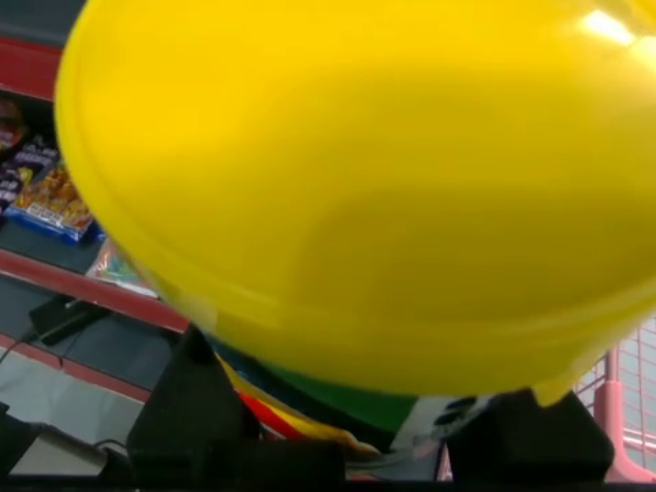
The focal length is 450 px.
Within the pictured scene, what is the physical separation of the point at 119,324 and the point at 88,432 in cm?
25.1

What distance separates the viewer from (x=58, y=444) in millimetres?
272

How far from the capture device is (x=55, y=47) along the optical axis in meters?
0.334

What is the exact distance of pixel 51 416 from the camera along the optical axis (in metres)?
1.012

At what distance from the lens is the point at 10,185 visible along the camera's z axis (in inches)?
31.10

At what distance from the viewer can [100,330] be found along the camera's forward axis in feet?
3.562

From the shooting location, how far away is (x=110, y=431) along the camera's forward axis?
992 millimetres

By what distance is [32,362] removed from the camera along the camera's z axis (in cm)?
107.1

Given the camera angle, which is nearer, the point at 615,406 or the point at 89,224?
the point at 615,406

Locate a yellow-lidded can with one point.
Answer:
(402,178)

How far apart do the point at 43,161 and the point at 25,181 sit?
53mm

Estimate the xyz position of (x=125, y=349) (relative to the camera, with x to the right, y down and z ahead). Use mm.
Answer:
(-487, 248, 1053)

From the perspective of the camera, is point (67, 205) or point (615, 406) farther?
point (67, 205)

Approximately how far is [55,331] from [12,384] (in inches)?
6.74

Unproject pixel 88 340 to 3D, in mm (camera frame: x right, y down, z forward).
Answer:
(-587, 233, 1070)

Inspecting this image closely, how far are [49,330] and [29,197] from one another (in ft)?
1.410

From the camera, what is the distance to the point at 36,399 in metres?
1.027
